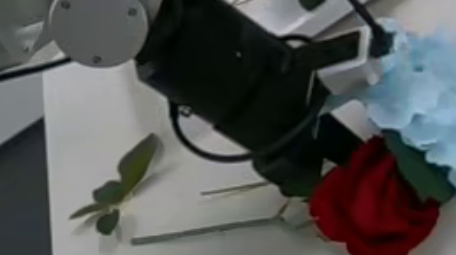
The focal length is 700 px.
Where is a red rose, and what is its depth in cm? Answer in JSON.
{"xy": [370, 206], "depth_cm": 47.4}
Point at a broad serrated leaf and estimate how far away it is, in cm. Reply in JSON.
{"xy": [141, 160], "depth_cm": 75.5}
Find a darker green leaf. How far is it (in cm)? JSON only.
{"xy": [108, 222], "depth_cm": 69.5}
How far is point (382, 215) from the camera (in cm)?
47.0
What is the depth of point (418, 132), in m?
0.48
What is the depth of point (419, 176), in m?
0.48
